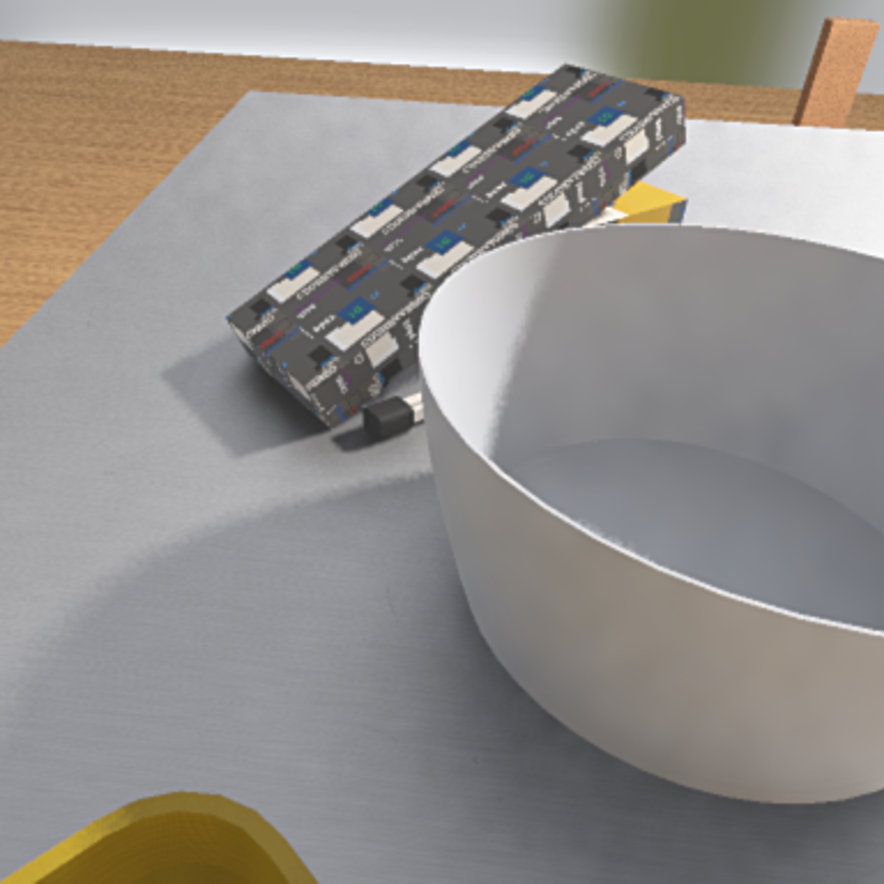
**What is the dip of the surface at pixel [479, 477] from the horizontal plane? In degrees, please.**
85

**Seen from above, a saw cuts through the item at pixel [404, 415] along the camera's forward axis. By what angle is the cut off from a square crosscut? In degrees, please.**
38

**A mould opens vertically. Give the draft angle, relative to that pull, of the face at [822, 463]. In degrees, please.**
18

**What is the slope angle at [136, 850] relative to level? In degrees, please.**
90

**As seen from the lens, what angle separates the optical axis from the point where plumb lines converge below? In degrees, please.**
54

